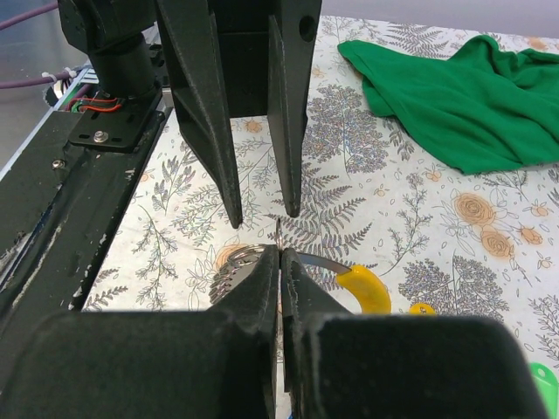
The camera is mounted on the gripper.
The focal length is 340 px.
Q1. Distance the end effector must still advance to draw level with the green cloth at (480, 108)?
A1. Estimated 0.244 meters.

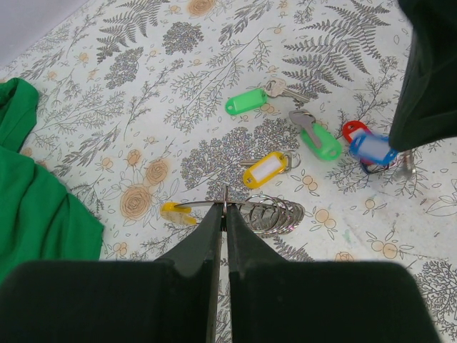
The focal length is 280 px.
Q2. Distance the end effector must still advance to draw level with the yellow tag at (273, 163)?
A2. Estimated 0.103 meters.

